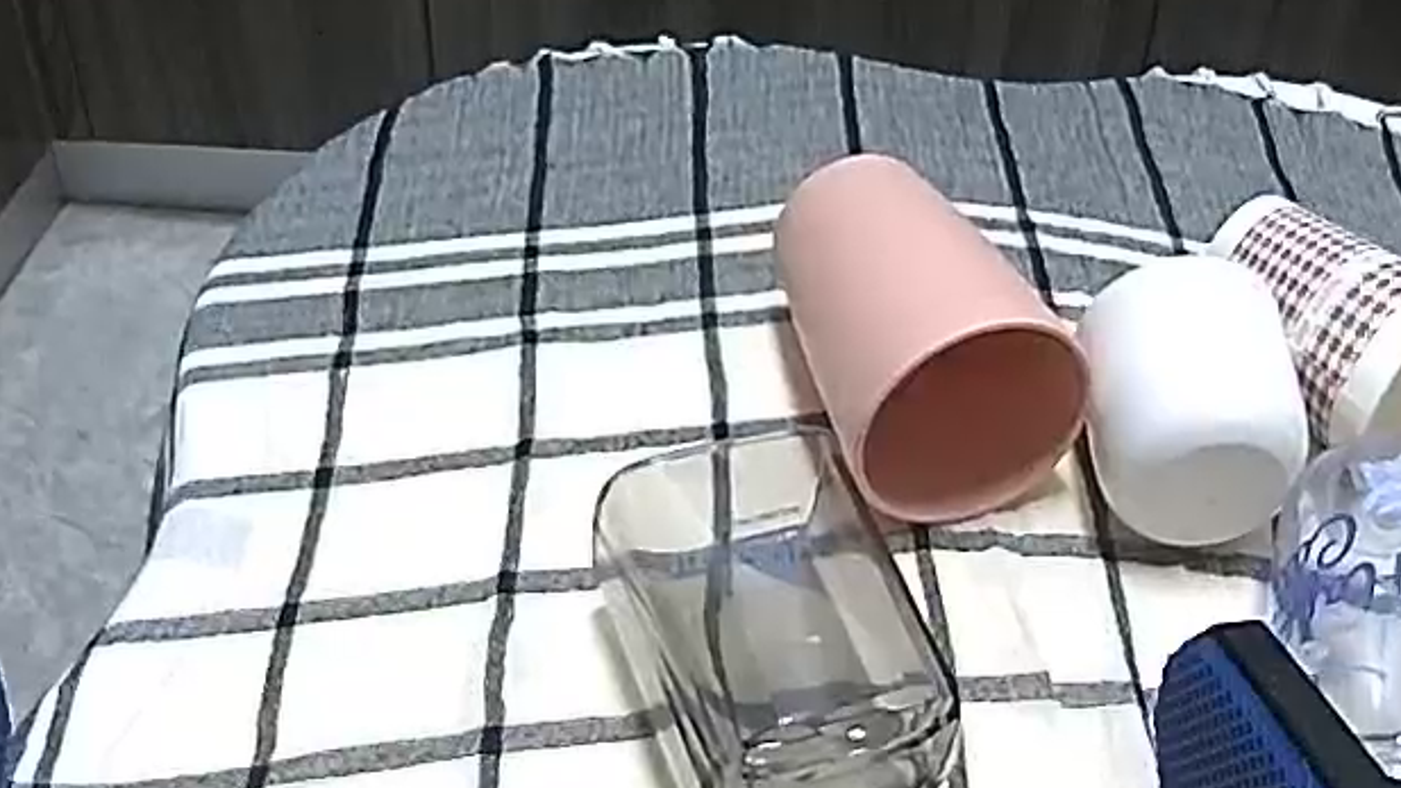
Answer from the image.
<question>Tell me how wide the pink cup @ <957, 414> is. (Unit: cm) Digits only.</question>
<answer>6.8</answer>
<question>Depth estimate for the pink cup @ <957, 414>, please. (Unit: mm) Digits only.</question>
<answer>404</answer>
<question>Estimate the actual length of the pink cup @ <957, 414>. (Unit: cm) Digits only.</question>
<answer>12.0</answer>
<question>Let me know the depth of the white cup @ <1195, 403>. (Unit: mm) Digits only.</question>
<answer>358</answer>
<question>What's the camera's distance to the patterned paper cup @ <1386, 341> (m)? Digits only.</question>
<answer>0.367</answer>
